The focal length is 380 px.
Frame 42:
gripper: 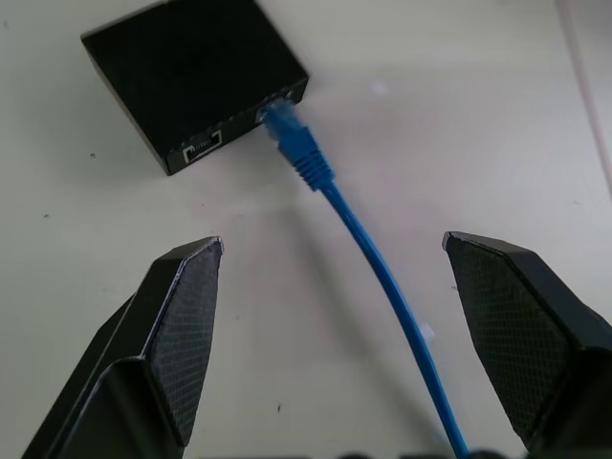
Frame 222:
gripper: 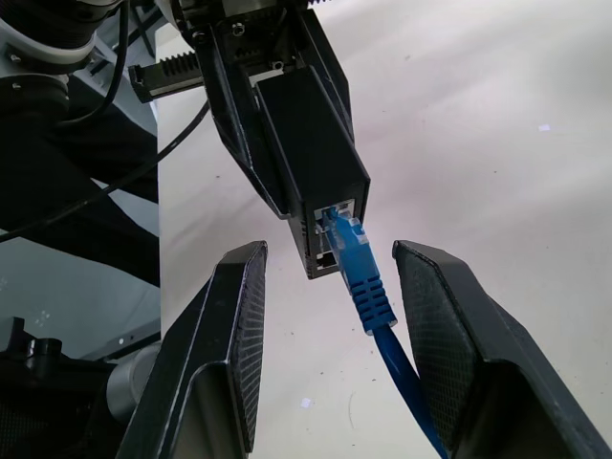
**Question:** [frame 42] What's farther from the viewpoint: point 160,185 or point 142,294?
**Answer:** Point 160,185

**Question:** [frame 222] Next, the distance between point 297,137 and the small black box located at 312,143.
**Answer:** 0.4 centimetres

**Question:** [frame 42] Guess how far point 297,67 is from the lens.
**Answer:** 12.9 centimetres

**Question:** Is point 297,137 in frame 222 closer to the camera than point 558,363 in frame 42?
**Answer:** No

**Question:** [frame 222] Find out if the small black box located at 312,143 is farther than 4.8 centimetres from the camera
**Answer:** Yes

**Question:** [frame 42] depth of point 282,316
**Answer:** 12.2 centimetres

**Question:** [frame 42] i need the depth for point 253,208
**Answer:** 13.0 centimetres

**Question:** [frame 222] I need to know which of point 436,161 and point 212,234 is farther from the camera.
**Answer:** Point 212,234

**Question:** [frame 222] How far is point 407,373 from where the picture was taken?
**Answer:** 8.0 centimetres

